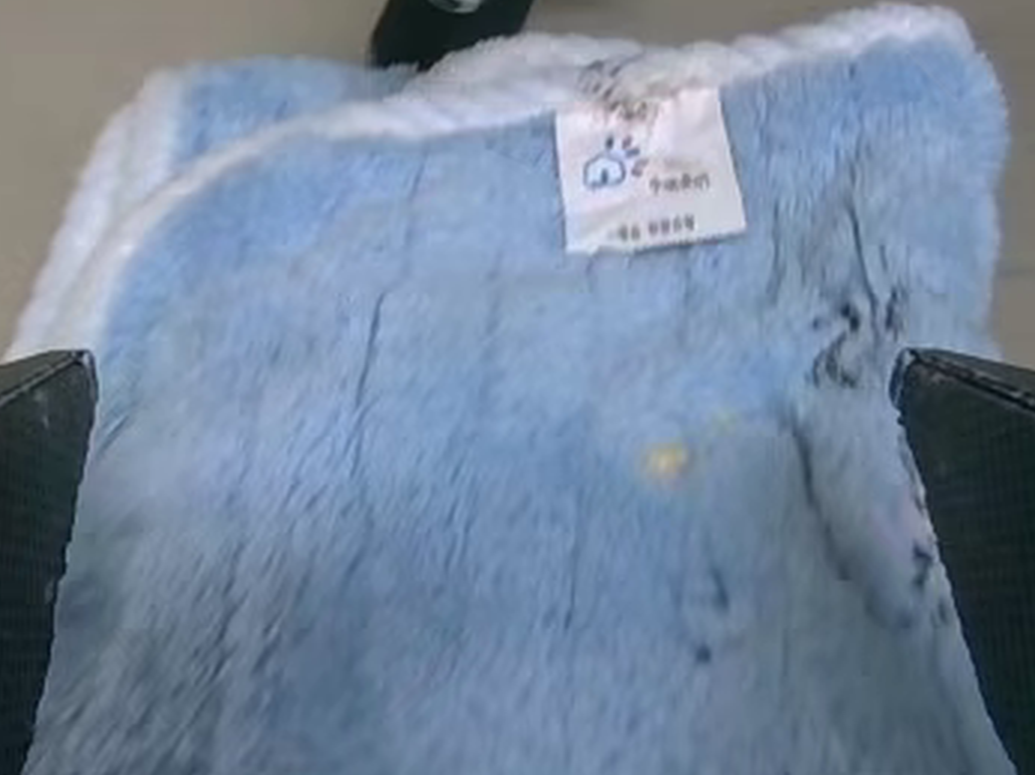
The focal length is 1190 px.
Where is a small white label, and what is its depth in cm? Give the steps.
Pixel: (650, 169)
Opposite edges: (557, 169), (726, 152)
Size in the image = sqrt((726 - 557)**2 + (169 - 152)**2) = 170 px
True size ~ 2.2 cm
Depth = focal length * true size / size in the image = 1190 * 2.2 / 170 = 15.4 cm
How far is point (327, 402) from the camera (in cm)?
12.5
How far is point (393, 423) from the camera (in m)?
0.123
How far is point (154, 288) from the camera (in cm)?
14.6
